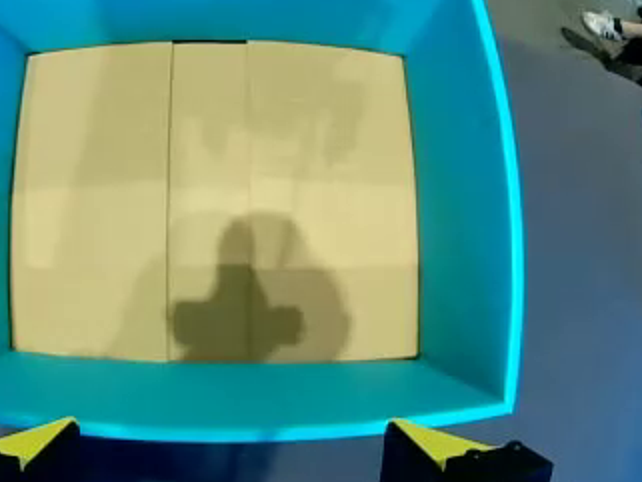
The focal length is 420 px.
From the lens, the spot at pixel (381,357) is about 35cm away.
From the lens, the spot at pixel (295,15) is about 31cm away.
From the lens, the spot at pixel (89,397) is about 21cm away.
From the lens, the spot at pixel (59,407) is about 19cm away.
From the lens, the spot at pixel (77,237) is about 31cm away.
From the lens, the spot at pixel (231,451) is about 33cm away.
